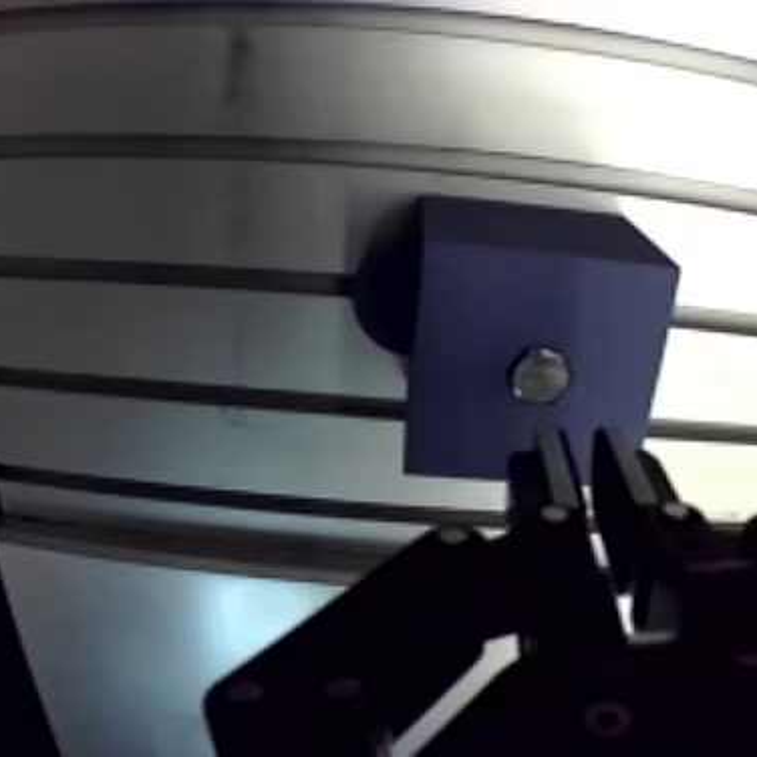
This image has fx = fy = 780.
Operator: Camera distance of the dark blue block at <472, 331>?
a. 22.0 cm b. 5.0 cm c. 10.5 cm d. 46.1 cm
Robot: a. 22.0 cm
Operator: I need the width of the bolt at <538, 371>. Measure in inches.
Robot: 0.7 in
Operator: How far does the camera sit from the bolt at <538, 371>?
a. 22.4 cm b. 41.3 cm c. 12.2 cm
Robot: a. 22.4 cm
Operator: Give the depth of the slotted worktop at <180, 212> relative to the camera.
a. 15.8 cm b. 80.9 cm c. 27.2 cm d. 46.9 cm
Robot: c. 27.2 cm
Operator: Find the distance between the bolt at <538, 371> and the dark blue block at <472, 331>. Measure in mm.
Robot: 23 mm
